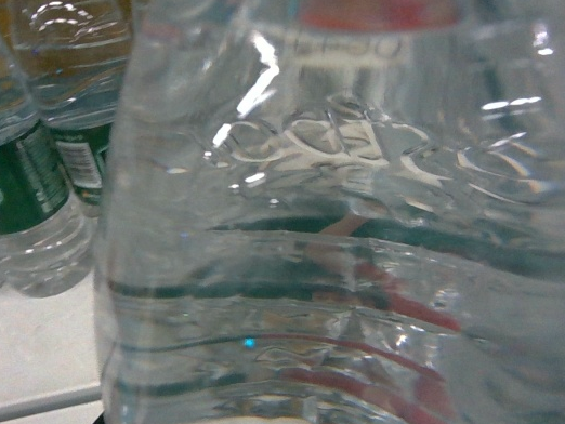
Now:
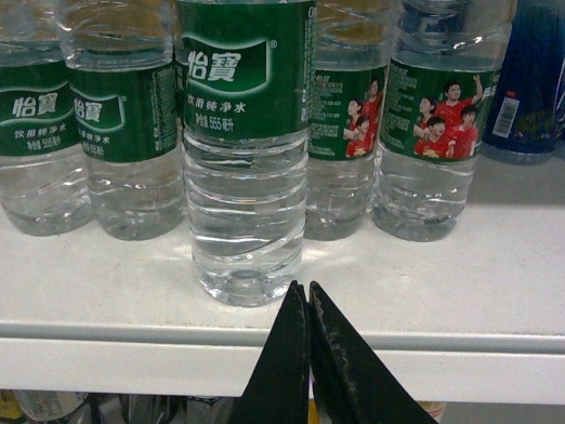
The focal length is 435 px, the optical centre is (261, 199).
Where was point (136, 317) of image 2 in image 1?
[64, 380]
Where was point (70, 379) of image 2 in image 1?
out of view
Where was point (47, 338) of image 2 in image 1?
out of view
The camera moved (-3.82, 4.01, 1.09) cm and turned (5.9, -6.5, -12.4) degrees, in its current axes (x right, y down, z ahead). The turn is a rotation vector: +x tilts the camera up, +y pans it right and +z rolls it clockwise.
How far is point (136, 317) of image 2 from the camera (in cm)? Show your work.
In image 1: (64, 380)
Lens distortion: small
With the camera's turn undone = (64, 380) rotated by (-5.9, 6.5, 12.4) degrees = (75, 382)
Disparity in y = 382 − 317 = 65 px
Pixels from centre = 382 − 199 = 183 px
Depth = (focal length × move down − pixels from centre × move ahead) / disparity = (435 × 4.01 − 183 × 1.09) / 65 = (1744.35 − 199.47) / 65 = 1544.88 / 65 = 23.8 cm
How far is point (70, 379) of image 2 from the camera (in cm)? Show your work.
In image 1: out of view, so can't triangulate
Depth by eye ≈ 22.7 cm
